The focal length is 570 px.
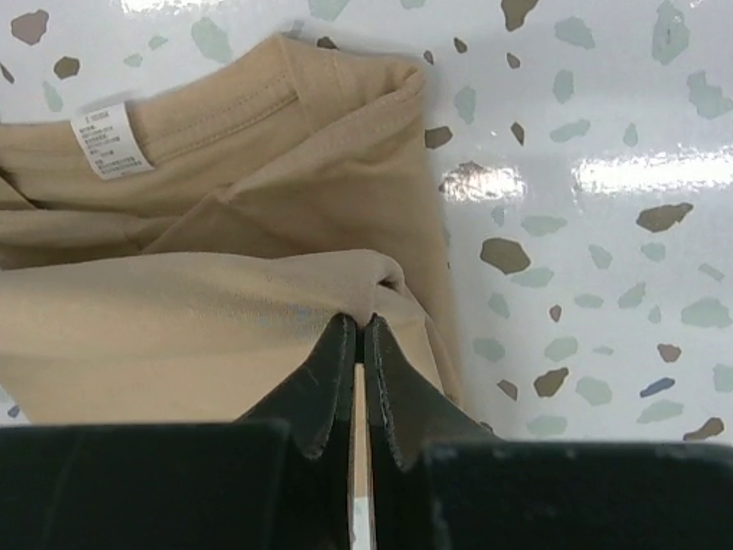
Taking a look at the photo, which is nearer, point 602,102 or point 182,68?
point 602,102

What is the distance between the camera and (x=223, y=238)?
9.87 inches

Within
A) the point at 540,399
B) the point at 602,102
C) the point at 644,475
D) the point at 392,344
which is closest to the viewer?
the point at 644,475

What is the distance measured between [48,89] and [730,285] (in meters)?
0.298

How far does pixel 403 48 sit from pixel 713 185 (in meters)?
0.125

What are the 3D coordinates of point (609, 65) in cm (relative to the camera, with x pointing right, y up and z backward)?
(8.5, 7.3, -19.4)

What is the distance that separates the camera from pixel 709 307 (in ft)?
0.759

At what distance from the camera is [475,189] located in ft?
0.743

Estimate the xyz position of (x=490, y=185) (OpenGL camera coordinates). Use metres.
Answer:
(0.049, 0.036, -0.225)

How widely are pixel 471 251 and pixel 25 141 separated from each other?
0.676 ft

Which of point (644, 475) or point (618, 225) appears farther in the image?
point (618, 225)

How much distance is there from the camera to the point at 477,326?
259 mm

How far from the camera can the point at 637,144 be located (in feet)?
0.673

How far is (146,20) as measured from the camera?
0.219m

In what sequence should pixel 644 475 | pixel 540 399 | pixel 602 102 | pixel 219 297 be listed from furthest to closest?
pixel 540 399, pixel 602 102, pixel 219 297, pixel 644 475

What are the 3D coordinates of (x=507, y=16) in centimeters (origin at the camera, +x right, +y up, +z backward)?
(4.9, 8.9, -19.3)

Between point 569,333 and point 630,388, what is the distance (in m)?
0.041

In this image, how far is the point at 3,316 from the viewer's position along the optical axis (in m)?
0.213

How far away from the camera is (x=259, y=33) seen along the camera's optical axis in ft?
0.699

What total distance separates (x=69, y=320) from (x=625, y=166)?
0.209 meters

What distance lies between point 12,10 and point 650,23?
246 millimetres

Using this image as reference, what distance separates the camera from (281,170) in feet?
0.739

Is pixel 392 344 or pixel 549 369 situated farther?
pixel 549 369
